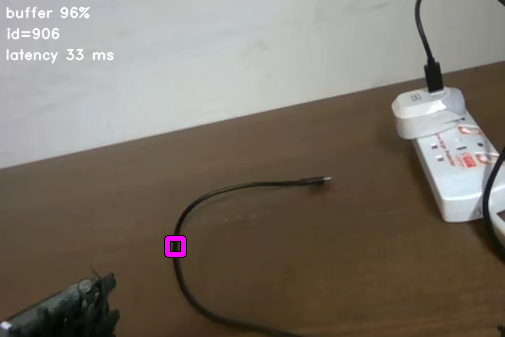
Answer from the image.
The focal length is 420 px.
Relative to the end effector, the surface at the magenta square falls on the left.
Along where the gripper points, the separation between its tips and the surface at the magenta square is 25.3 centimetres.
